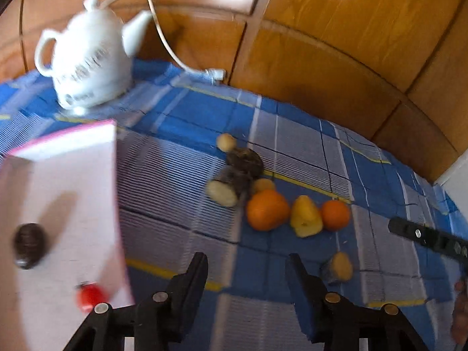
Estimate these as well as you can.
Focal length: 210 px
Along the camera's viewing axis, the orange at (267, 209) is 19 centimetres out.
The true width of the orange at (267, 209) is 4 centimetres.
